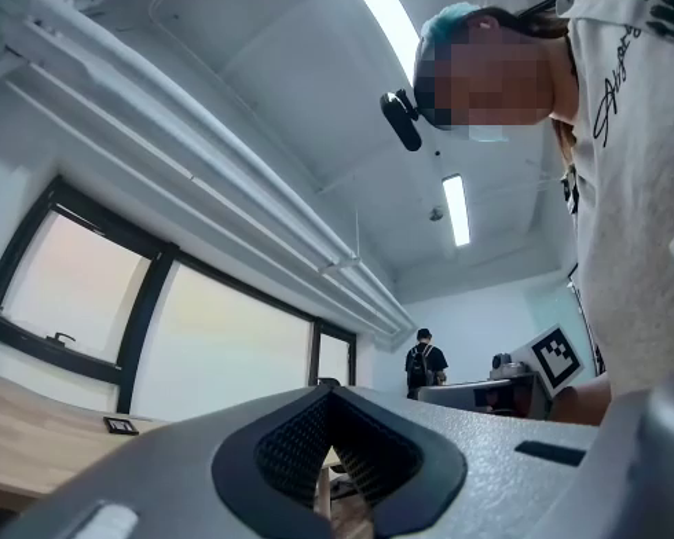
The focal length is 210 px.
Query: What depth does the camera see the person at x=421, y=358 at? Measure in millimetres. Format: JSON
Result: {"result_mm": 2347}
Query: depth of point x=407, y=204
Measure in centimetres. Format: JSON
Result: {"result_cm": 279.2}
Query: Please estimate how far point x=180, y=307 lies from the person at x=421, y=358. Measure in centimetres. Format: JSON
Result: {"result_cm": 256.3}
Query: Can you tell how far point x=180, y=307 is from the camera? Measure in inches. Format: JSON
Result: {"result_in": 48.5}
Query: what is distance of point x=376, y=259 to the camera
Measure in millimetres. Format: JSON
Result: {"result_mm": 3583}
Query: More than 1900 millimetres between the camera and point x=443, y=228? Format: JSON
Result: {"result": true}
